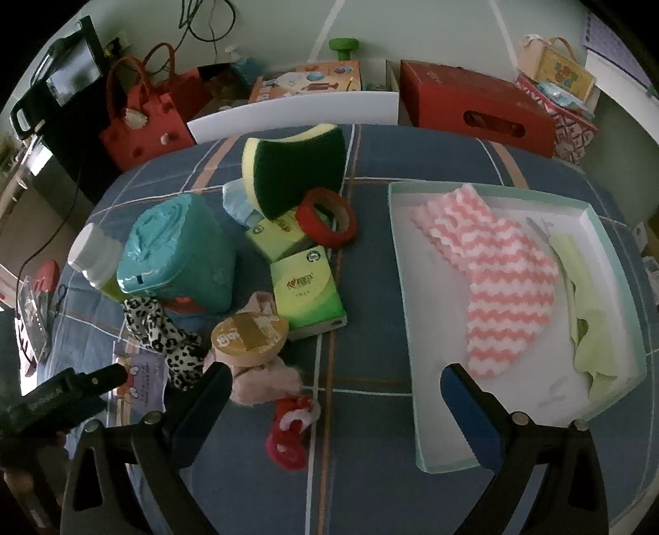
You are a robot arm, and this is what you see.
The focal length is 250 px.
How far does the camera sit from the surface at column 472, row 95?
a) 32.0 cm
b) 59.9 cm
a
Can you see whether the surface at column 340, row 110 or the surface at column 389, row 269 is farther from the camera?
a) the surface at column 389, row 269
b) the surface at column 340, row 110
b
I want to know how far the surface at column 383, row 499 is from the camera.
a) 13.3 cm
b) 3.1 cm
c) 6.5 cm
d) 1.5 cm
a
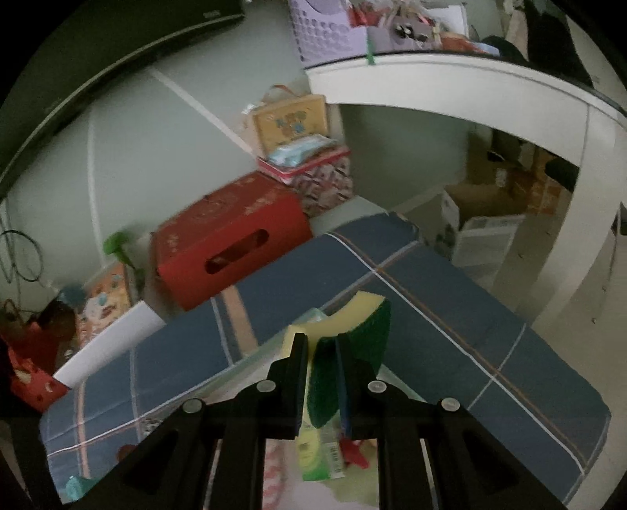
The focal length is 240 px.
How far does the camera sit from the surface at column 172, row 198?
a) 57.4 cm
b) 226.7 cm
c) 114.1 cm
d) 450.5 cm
a
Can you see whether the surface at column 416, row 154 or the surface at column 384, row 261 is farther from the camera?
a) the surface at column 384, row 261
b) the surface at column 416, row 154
b
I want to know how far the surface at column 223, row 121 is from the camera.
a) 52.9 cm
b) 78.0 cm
a
